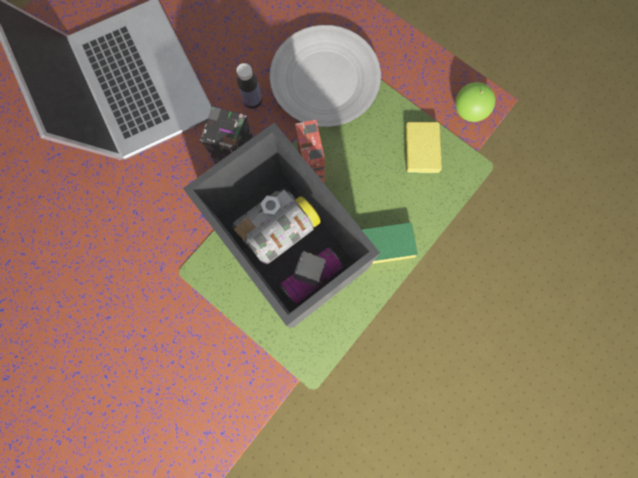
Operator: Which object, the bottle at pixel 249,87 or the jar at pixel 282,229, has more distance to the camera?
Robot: The bottle is the more distant one.
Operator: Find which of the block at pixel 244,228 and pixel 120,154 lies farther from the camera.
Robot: The farther one is pixel 120,154.
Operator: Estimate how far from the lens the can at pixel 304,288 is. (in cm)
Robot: Its depth is about 96.7 cm.
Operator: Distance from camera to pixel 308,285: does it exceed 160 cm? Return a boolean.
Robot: false
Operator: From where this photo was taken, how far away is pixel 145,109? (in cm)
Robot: Estimated at 108.8 cm.
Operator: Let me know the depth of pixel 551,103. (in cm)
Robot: Maybe 204.3 cm.
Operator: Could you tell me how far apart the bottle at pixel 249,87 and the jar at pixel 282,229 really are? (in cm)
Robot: Looks like 36.1 cm.
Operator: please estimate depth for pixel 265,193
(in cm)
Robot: 105.7 cm.
